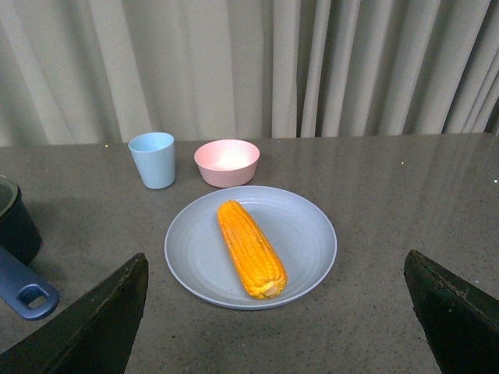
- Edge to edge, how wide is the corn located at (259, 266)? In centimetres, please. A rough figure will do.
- Somewhere near 5 centimetres.
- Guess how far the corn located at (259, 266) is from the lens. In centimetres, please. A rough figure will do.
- I'd estimate 35 centimetres.
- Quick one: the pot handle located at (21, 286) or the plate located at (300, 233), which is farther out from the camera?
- The plate, I'd say.
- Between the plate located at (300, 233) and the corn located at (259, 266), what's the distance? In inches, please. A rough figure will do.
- About 5 inches apart.
